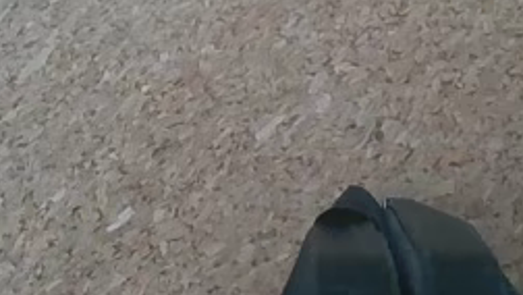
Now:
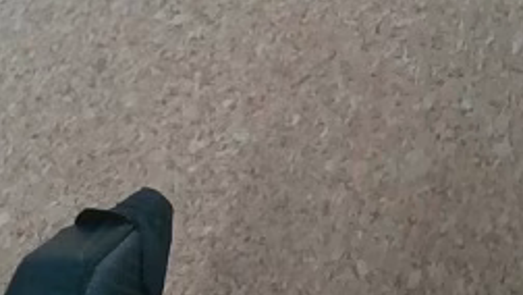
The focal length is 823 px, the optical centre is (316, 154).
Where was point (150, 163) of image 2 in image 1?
out of view
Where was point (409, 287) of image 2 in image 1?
out of view
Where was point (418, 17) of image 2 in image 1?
out of view
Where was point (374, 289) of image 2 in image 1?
out of view
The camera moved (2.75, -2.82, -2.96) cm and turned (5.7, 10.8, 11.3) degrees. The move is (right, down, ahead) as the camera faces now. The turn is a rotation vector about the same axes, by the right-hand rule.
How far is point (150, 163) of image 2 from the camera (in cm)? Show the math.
In image 1: out of view, so can't triangulate
Depth ≈ 16.9 cm
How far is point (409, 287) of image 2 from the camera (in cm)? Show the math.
In image 1: out of view, so can't triangulate
Depth ≈ 13.9 cm
